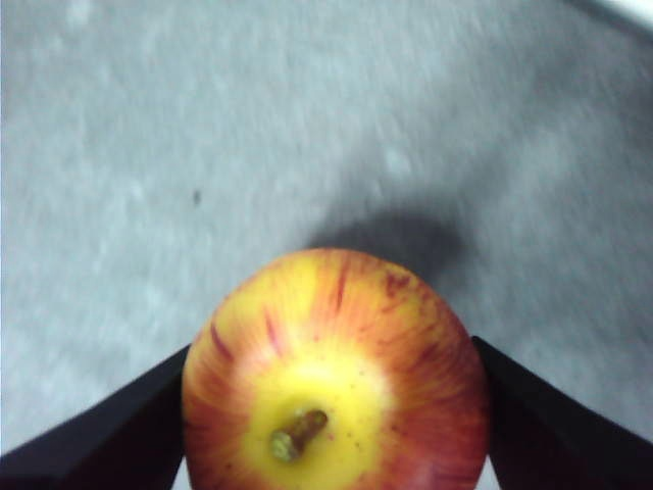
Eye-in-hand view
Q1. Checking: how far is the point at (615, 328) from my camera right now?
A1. 142 millimeters.

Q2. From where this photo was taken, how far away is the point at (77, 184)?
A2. 164 millimeters.

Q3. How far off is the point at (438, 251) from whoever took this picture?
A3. 148 millimeters.

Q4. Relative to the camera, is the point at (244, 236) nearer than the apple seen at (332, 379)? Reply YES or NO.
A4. NO.

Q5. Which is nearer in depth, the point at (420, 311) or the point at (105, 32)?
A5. The point at (420, 311).

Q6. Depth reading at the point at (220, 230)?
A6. 157 millimeters.

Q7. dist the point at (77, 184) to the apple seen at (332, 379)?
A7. 130 millimeters.

